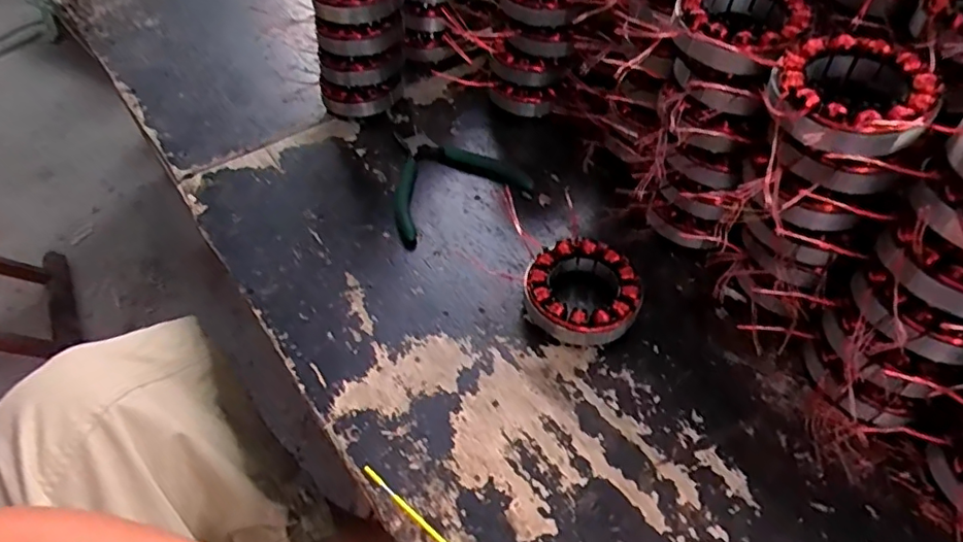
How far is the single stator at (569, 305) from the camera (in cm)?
44.9
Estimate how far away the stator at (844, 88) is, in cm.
34.5
